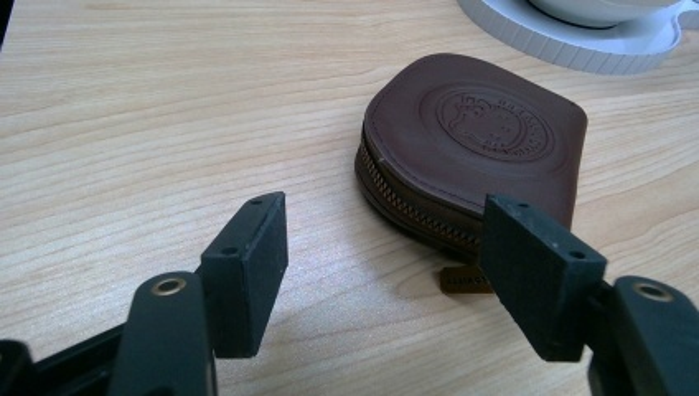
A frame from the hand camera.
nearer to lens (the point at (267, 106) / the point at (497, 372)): The point at (497, 372).
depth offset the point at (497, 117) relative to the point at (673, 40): -0.11 m.
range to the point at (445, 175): 0.12 m.
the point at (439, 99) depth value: 0.15 m.
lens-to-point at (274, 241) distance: 0.09 m.
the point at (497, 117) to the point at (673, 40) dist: 0.23 m.
